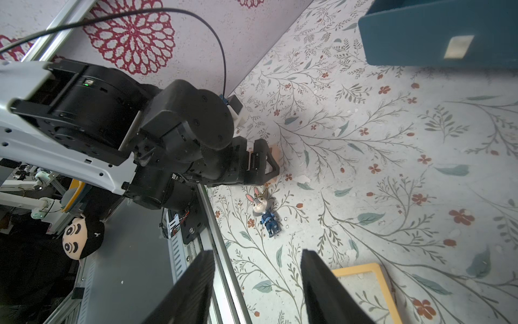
The small bunny toy at x=265, y=212 lies ahead of the gripper tips, along the gripper axis, by 6.9 inches.
Aligning the TCP with the small bunny toy at x=265, y=212 requires a shift to the right.
